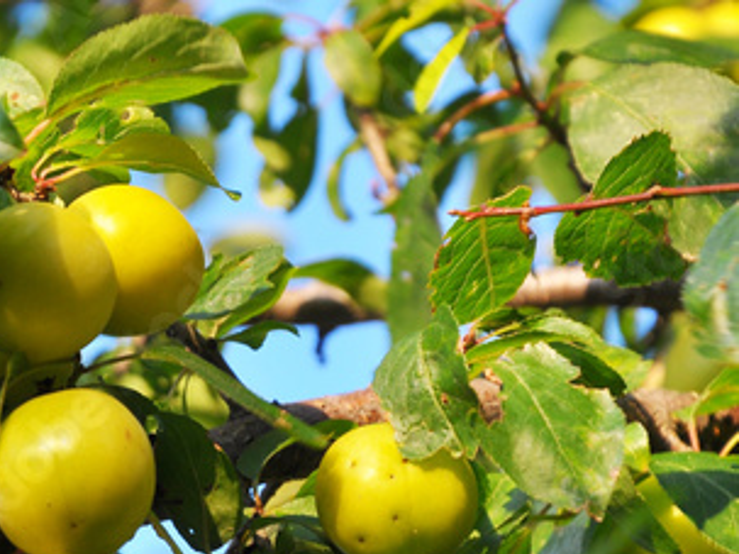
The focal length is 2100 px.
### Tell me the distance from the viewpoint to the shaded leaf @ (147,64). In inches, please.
16.2 in

